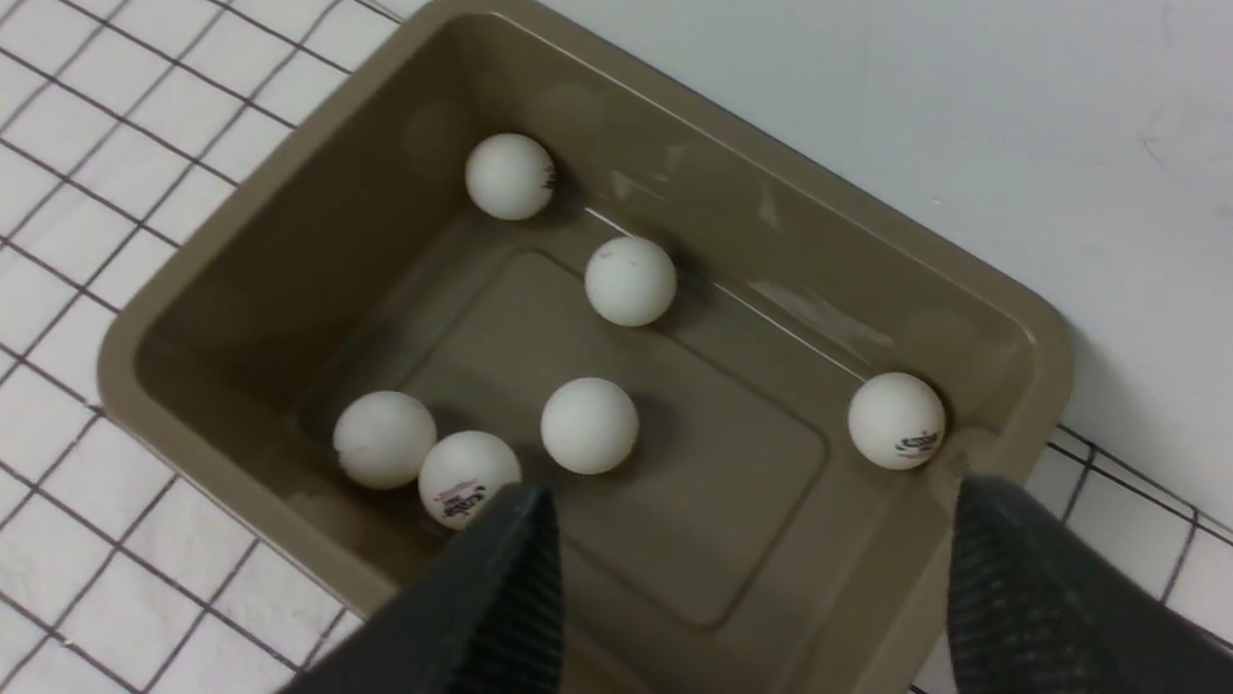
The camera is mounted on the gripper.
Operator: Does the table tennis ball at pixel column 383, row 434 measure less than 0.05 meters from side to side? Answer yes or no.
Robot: yes
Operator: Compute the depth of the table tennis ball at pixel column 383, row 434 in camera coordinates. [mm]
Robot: Around 441 millimeters.
